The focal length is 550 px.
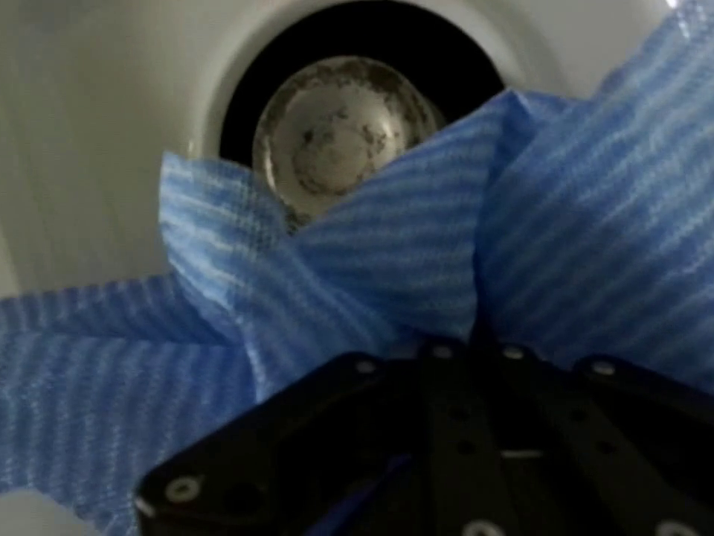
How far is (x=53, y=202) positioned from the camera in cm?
20.0

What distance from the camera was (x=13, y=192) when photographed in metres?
0.199

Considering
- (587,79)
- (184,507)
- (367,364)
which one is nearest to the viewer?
(184,507)

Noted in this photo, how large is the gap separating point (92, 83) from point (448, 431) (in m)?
0.186

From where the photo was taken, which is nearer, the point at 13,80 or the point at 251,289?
the point at 251,289

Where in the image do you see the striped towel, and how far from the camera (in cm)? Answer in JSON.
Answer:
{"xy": [645, 245], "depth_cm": 12.6}

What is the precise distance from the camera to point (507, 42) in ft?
0.562

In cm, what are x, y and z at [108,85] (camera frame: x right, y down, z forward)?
(-9.2, -6.8, 20.2)

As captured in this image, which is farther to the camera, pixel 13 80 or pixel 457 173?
pixel 13 80

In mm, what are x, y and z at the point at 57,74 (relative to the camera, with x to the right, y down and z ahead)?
(-113, -73, 204)

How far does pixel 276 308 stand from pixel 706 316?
98 millimetres

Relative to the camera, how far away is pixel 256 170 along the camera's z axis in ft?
0.601

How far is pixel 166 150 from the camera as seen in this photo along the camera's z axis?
0.198 meters

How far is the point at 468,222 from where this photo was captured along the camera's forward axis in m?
0.136

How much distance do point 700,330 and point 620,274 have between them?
2.0 cm

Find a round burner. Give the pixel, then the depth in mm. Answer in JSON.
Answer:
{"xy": [332, 141], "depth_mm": 175}

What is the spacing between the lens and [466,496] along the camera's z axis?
0.075 metres

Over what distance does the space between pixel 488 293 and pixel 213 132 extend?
115 mm

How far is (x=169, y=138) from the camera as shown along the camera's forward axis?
0.650 feet
